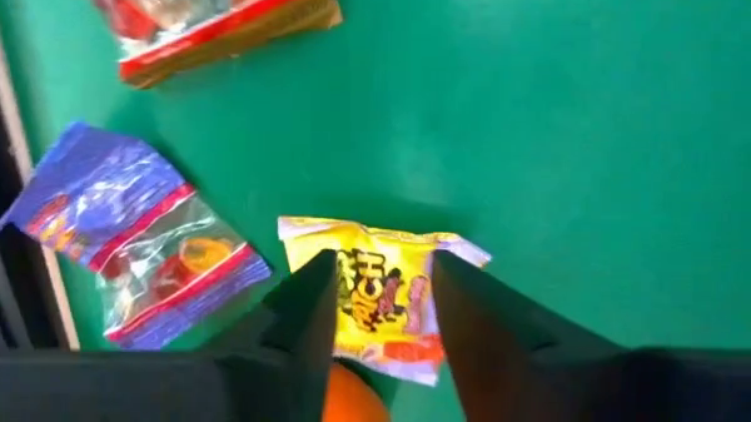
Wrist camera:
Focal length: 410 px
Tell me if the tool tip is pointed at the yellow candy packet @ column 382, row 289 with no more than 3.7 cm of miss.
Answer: yes
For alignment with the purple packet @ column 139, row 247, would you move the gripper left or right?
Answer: left
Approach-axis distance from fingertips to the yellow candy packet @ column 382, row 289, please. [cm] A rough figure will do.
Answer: approx. 2 cm
